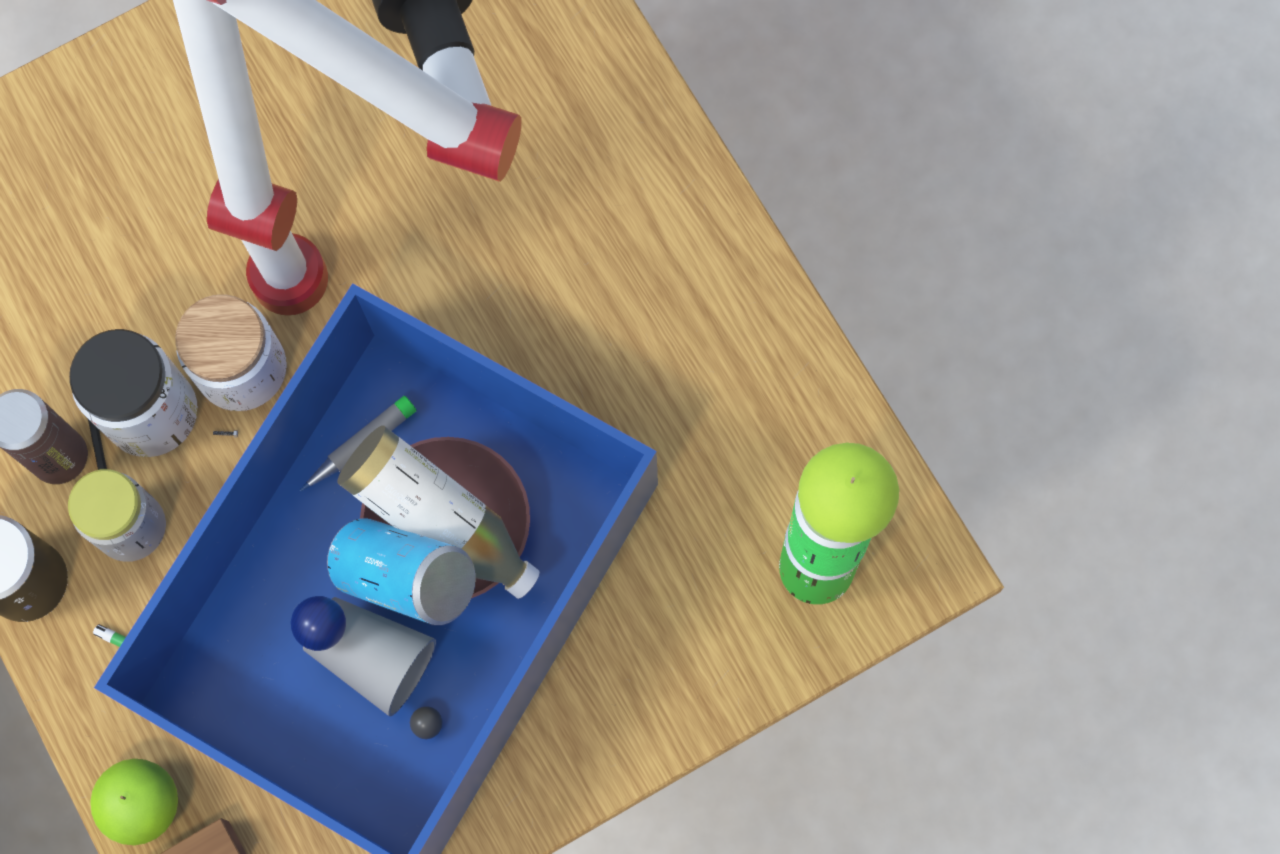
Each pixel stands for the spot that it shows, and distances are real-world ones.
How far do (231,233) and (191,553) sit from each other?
0.268m

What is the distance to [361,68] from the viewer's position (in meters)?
1.541

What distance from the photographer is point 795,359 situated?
1919 millimetres

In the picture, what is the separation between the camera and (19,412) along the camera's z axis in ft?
5.841

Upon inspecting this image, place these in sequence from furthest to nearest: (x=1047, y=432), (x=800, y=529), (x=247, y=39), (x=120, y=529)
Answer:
(x=1047, y=432) > (x=247, y=39) > (x=120, y=529) > (x=800, y=529)

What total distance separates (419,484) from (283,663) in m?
0.229

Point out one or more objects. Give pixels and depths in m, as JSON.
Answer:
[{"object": "jar", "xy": [133, 392], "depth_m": 1.791}, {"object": "bottle", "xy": [433, 507], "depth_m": 1.755}]

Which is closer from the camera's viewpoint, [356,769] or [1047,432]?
[356,769]

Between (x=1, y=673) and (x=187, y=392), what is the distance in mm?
799

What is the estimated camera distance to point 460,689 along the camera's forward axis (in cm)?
184.5

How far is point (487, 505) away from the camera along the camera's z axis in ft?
6.173

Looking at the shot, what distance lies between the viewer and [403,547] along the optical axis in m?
1.731

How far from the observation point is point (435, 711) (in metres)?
1.820

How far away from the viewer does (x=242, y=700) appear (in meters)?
1.846

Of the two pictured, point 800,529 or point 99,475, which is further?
point 99,475

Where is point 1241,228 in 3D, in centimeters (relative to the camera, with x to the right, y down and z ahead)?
(74.4, -24.6, 262.8)

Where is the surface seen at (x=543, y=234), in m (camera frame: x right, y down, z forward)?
(-0.089, -0.177, 1.955)

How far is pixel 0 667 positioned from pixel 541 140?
1.018m
